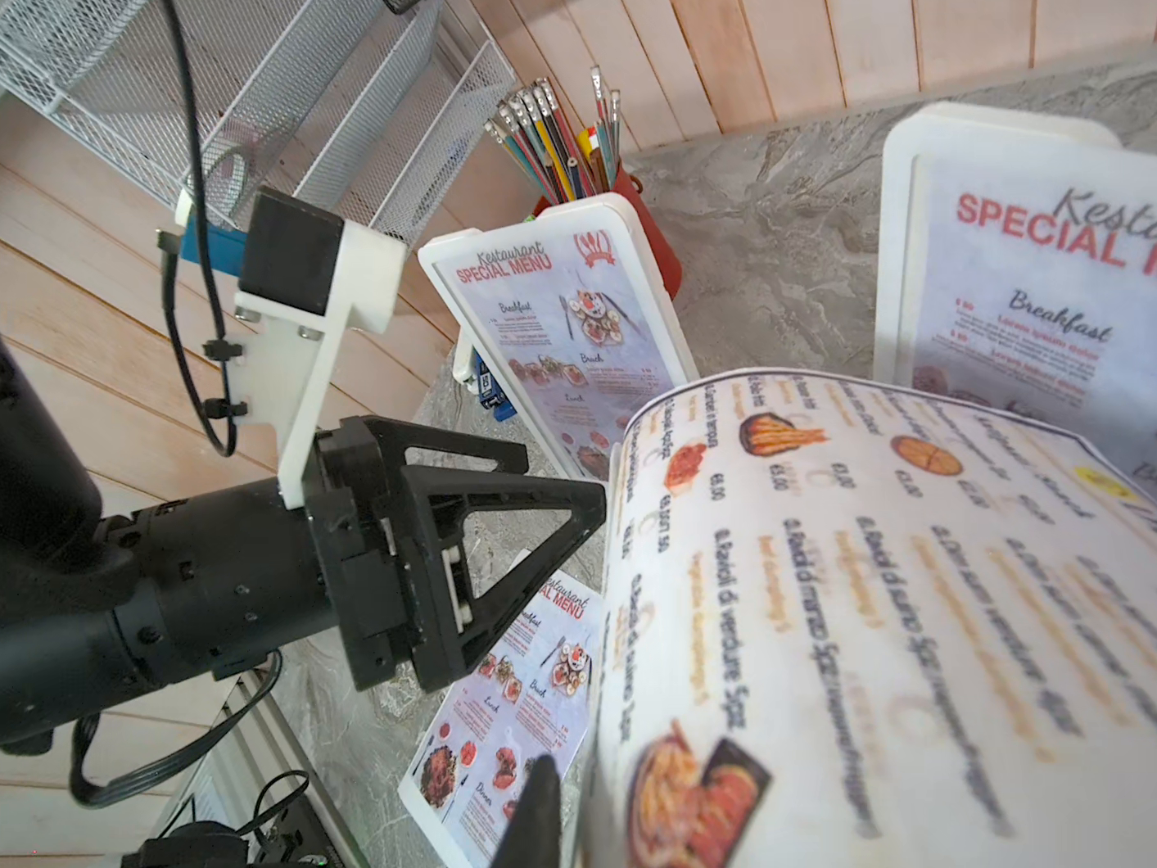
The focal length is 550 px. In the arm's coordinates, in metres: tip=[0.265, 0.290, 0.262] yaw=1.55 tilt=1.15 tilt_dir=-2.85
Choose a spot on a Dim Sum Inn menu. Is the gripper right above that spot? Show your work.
Dim Sum Inn menu: at (993, 657)
Spot straight below the gripper: (608, 784)
Error right in the image: about 0.062 m
Error up in the image: about 0.017 m
Image right, in the arm's axes = (cos(yaw), sin(yaw)) = (cos(1.55), sin(1.55)) = (0.021, 1.000)
Image up, in the arm's axes = (-sin(yaw), cos(yaw)) = (-1.000, 0.021)
Move = error right * image right + error up * image up = 0.062 * (0.021, 1.000) + 0.017 * (-1.000, 0.021) = (-0.016, 0.062) m
New position = tip + move = (0.265, 0.290) + (-0.016, 0.062) = (0.249, 0.352) m
Length of the move = sqrt((-0.016)^2 + 0.062^2) = 0.064 m
Lined up (within 0.02 m)? 0.064 >= 0.02, so no
